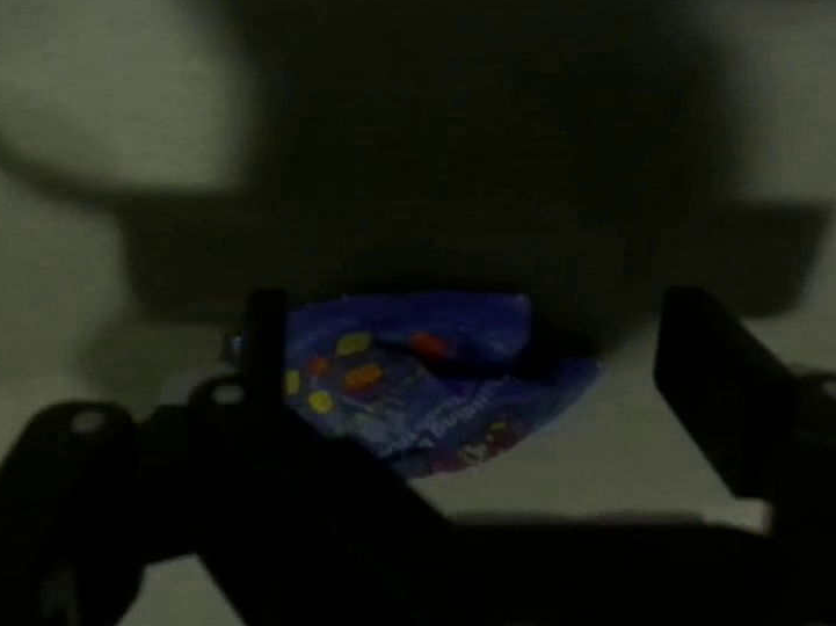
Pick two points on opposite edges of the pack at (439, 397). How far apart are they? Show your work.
Real size ~ 4.0 cm
Opposite edges: (437, 289), (442, 472)
Size in pixels = sqrt((442 - 437)**2 + (472 - 289)**2) = 183 px
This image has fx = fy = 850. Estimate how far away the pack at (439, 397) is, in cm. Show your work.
Distance from the camera = focal length * real size / size in pixels = 850 * 4.0 / 183 = 18.6 cm
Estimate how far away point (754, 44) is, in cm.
15.8
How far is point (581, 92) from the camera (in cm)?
16.5
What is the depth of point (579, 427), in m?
0.215
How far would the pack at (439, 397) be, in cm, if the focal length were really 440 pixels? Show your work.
Distance from the camera = focal length * real size / size in pixels = 440 * 4.0 / 183 = 9.6 cm
